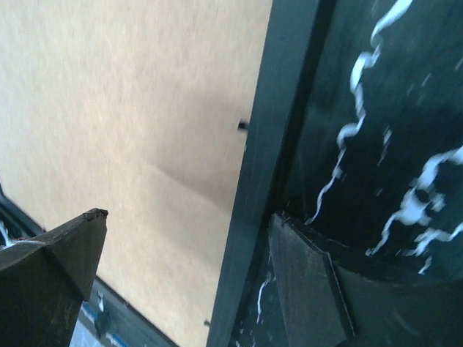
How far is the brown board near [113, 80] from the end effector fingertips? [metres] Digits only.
0.092

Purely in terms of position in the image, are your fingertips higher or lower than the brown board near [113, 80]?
lower

